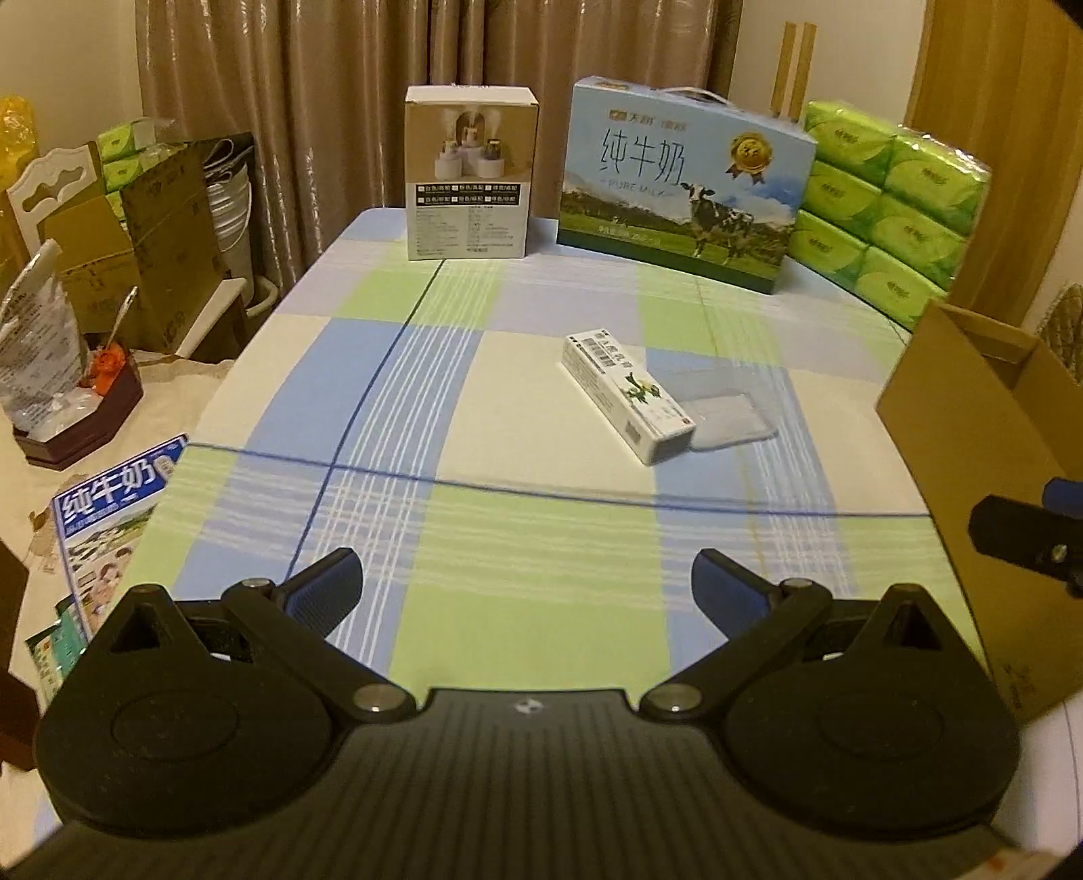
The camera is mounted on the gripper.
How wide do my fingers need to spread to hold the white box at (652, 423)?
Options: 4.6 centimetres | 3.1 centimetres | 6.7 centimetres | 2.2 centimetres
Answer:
4.6 centimetres
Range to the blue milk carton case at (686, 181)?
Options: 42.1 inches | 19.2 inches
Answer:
19.2 inches
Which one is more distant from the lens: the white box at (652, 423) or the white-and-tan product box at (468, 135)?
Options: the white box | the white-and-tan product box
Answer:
the white-and-tan product box
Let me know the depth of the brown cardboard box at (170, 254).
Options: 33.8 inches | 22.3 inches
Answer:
33.8 inches
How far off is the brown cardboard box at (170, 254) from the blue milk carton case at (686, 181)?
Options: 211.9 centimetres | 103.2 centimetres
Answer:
103.2 centimetres
